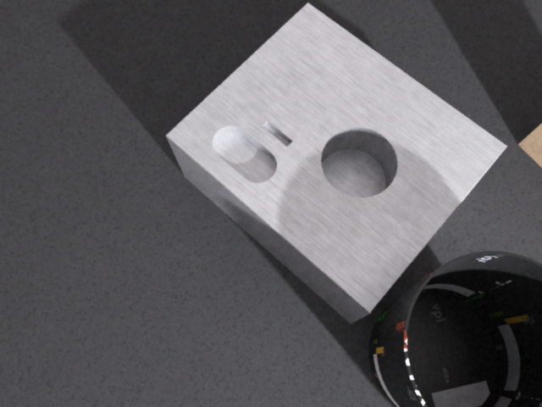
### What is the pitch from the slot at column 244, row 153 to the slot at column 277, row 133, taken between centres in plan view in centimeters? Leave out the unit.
2.3

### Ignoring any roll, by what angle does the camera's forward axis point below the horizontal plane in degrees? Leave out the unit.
72

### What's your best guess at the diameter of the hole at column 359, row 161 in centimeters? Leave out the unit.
4.3

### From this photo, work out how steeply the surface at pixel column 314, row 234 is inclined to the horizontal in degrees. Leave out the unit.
0

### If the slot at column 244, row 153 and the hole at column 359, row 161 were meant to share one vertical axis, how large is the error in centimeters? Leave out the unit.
6.6

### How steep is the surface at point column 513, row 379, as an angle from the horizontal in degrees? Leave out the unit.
87

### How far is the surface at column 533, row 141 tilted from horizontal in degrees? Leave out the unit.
90

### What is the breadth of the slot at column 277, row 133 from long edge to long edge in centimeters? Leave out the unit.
0.5

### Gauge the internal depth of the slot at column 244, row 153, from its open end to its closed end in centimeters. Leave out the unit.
0.8

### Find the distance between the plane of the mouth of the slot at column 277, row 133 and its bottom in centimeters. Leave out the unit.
0.6

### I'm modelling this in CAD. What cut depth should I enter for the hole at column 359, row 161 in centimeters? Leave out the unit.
3.0

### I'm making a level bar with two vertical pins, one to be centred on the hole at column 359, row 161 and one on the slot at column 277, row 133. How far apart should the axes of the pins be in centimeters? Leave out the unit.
5.0

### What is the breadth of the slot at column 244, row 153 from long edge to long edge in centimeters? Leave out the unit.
2.2

